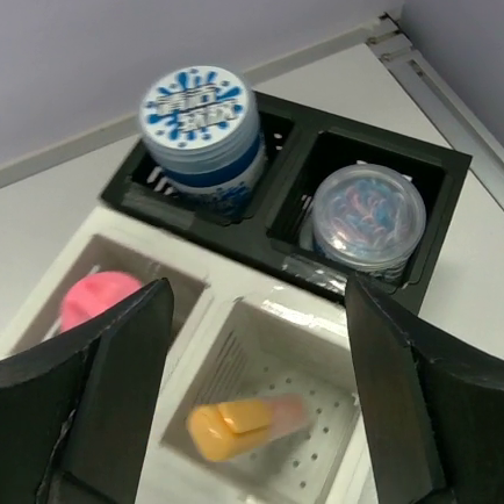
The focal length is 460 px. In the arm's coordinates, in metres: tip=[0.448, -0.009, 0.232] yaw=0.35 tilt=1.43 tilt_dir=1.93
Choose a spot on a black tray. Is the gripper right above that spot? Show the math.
Black tray: at (446, 180)
Going straight down, the gripper lands at: (298, 401)
Gap right in the picture ≈ 0.092 m
Gap up in the picture ≈ 0.090 m
Picture right, in the arm's axes = (cos(yaw), sin(yaw)) = (cos(0.35), sin(0.35)) = (0.939, 0.343)
Picture up, in the arm's axes = (-sin(yaw), cos(yaw)) = (-0.343, 0.939)
Move = gap right × picture right + gap up × picture up = 0.092 × (0.939, 0.343) + 0.090 × (-0.343, 0.939) = (0.056, 0.116) m
Target = tip + move = (0.448, -0.009) + (0.056, 0.116) = (0.504, 0.107) m
Length of the move = √(0.056² + 0.116²) = 0.129 m
Lined up (within 0.02 m)? 0.129 ≥ 0.02, so no
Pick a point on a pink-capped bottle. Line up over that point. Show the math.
Pink-capped bottle: at (98, 295)
Going straight down, the gripper lands at: (298, 401)
Gap right in the picture ≈ -0.079 m
Gap up in the picture ≈ 0.020 m
Picture right, in the arm's axes = (cos(yaw), sin(yaw)) = (cos(0.35), sin(0.35)) = (0.939, 0.343)
Picture up, in the arm's axes = (-sin(yaw), cos(yaw)) = (-0.343, 0.939)
Move = gap right × picture right + gap up × picture up = -0.079 × (0.939, 0.343) + 0.020 × (-0.343, 0.939) = (-0.081, -0.008) m
Target = tip + move = (0.448, -0.009) + (-0.081, -0.008) = (0.367, -0.017) m
Length of the move = √((-0.081)² + (-0.008)²) = 0.081 m
Lined up to begin with (within 0.02 m)? 0.081 ≥ 0.02, so no
